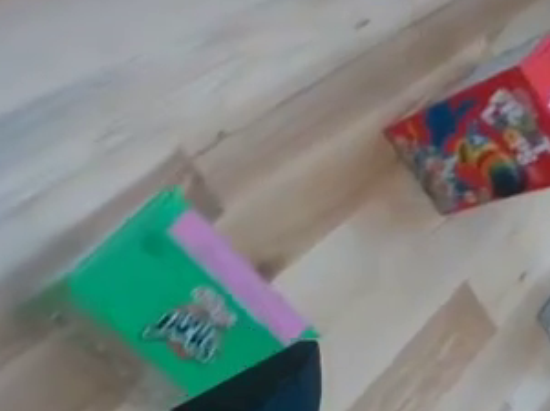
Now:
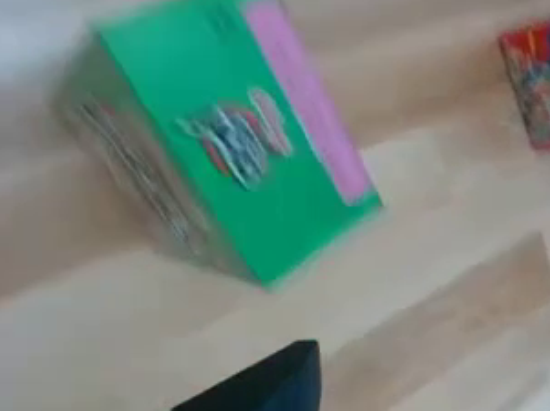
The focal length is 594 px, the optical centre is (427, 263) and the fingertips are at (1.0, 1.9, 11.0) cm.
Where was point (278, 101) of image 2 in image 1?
[215, 290]
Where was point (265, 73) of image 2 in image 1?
[201, 274]
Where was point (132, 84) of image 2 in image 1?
[102, 318]
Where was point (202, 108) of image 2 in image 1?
[161, 317]
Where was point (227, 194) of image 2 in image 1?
[194, 374]
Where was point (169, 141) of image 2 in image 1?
[140, 350]
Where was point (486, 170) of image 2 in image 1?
[406, 243]
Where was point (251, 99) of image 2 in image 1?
[194, 297]
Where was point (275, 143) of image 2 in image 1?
[220, 321]
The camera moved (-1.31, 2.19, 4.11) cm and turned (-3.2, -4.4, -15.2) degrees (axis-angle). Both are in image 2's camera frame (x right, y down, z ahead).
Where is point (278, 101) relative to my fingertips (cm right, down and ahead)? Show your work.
Match in image 1: (215, 290)
Lens distortion: small
Without the rotation = (215, 290) rotated by (3.2, 4.4, 15.2) degrees = (269, 208)
Parallax in y = 208 − 101 = 107 px
Pixels from centre = 208 − 263 = -55 px
Depth = (focal length × move down − pixels from centre × move ahead) ÷ parallax = (594 × 2.19 − (-55) × 4.11) ÷ 107 = (1300.86 − (-226.05)) ÷ 107 = 1526.91 ÷ 107 = 14.3 cm
Right of the camera = (x − centre x) × depth ÷ focal length = (278 − 427) × 14.3 ÷ 594 = -3.6 cm
Down from the camera = (y − centre y) × depth ÷ focal length = (101 − 263) × 14.3 ÷ 594 = -3.9 cm
From the fingertips = (right, down, depth) − fingertips = (-3.6, -3.9, 14.3) − (1.0, 1.9, 11.0) = (-4.6, -5.8, 3.3) cm
Between the fingers? no
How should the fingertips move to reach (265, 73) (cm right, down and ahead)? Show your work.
Match in image 1: (201, 274)
Lens distortion: small
Without the rotation = (201, 274) rotated by (3.2, 4.4, 15.2) degrees = (260, 189)
Parallax in y = 189 − 73 = 116 px
Pixels from centre = 189 − 263 = -74 px
Depth = (focal length × move down − pixels from centre × move ahead) ÷ parallax = (594 × 2.19 − (-74) × 4.11) ÷ 116 = (1300.86 − (-304.14)) ÷ 116 = 1605 ÷ 116 = 13.8 cm
Right of the camera = (x − centre x) × depth ÷ focal length = (265 − 427) × 13.8 ÷ 594 = -3.8 cm
Down from the camera = (y − centre y) × depth ÷ focal length = (73 − 263) × 13.8 ÷ 594 = -4.4 cm
From the fingertips = (right, down, depth) − fingertips = (-3.8, -4.4, 13.8) − (1.0, 1.9, 11.0) = (-4.8, -6.3, 2.8) cm
Between the fingers? no
